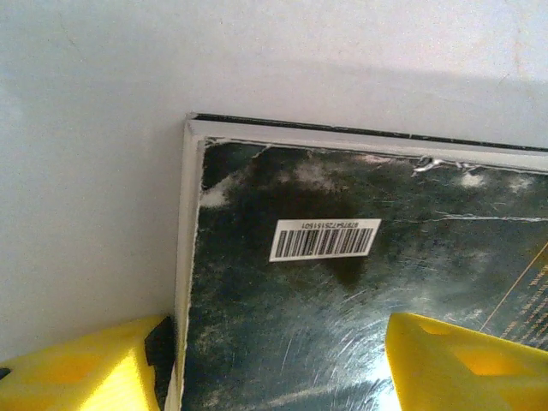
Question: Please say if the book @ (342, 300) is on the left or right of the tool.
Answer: Right

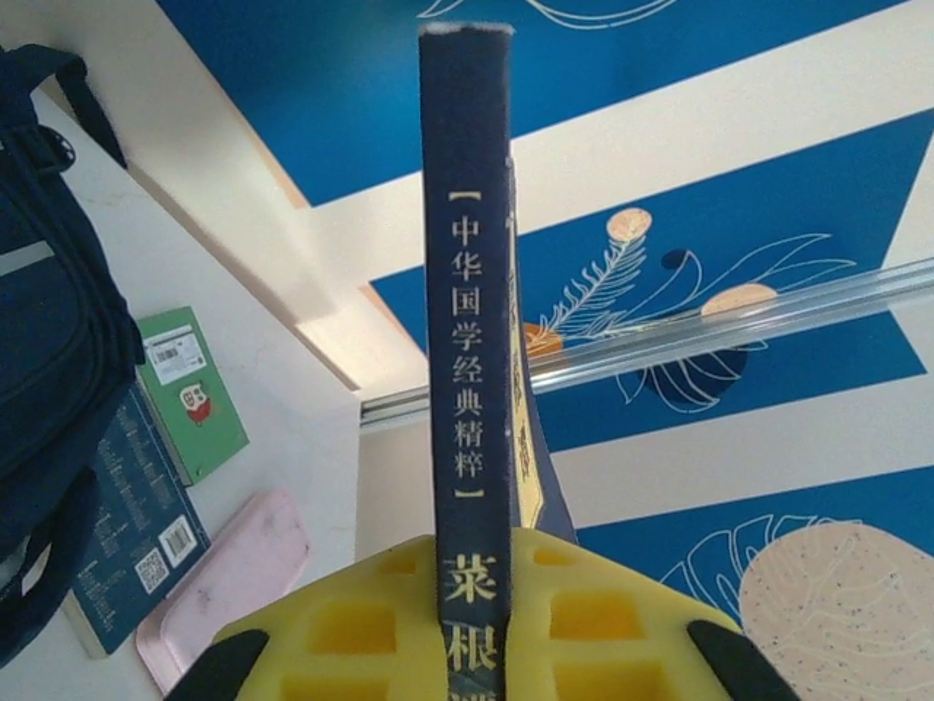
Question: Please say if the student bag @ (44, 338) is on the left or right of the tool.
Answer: Left

